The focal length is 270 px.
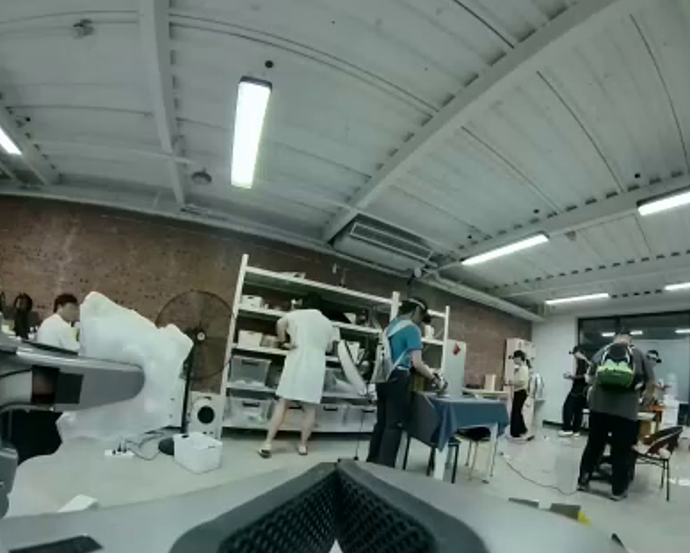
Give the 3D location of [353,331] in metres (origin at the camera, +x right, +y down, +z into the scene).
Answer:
(0.106, 0.709, 3.412)

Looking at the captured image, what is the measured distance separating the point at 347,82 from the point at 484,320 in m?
4.80

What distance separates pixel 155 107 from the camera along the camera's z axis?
1745 millimetres

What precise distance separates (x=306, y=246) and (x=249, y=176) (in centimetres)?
155.6

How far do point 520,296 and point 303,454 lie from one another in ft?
16.82

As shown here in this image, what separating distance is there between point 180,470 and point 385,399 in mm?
1685

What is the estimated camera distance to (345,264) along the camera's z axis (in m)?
4.04

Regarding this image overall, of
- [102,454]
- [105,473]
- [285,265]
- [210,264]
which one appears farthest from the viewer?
[285,265]

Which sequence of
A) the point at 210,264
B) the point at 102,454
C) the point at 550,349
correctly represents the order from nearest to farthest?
the point at 102,454
the point at 210,264
the point at 550,349

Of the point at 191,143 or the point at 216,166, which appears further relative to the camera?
the point at 216,166

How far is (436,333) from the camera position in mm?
4039

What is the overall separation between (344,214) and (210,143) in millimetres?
1665

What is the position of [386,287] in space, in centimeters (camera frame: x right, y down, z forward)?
(66.2, 16.1, 424.1)

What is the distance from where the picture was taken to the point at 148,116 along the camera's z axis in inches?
79.40

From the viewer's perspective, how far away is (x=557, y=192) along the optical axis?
2.36 m

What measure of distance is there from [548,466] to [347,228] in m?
3.81

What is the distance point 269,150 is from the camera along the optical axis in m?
2.54

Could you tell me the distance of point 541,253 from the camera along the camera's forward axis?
3.55 m

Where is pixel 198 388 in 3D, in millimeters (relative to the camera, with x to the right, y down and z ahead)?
(-1689, 1226, 2632)

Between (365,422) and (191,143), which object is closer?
(191,143)

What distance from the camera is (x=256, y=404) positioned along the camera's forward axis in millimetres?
2489

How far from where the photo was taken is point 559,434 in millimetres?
3534

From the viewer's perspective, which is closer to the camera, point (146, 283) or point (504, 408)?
point (504, 408)
